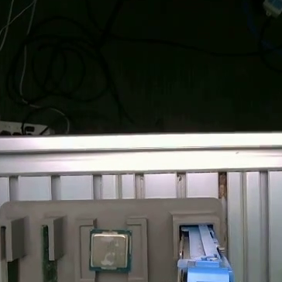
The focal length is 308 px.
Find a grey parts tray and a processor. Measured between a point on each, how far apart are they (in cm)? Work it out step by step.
Grey parts tray: at (158, 214), depth ≈ 28.6 cm
Processor: at (109, 250), depth ≈ 27.2 cm
Gap across the image ≈ 5.2 cm
Depth gap = 28.6 − 27.2 = 1.4 cm
Straight-line distance = √(gap across the image² + depth gap²) = √(5.2² + 1.4²) = 5.4 cm
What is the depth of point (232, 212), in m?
0.297
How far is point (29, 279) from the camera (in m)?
0.281
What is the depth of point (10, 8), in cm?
111.3
